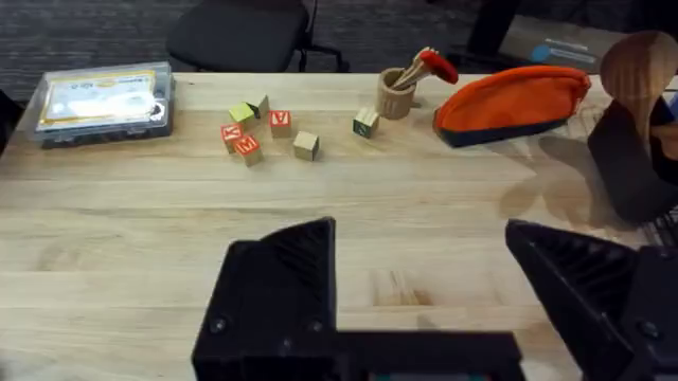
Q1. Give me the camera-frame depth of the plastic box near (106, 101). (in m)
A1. 0.601

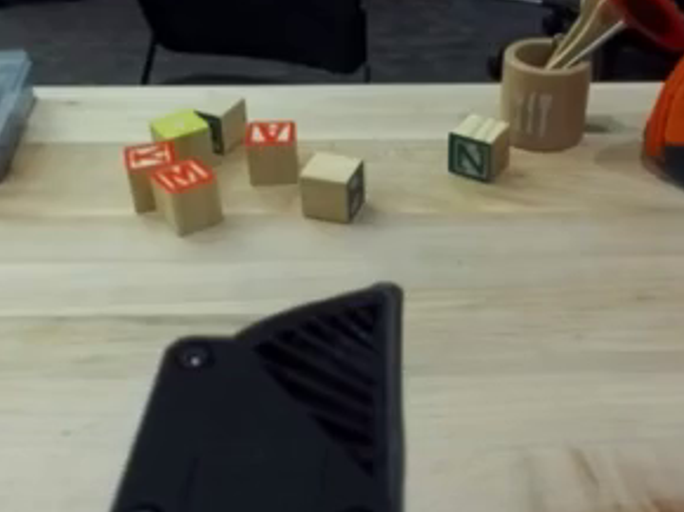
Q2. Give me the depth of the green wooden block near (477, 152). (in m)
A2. 0.542

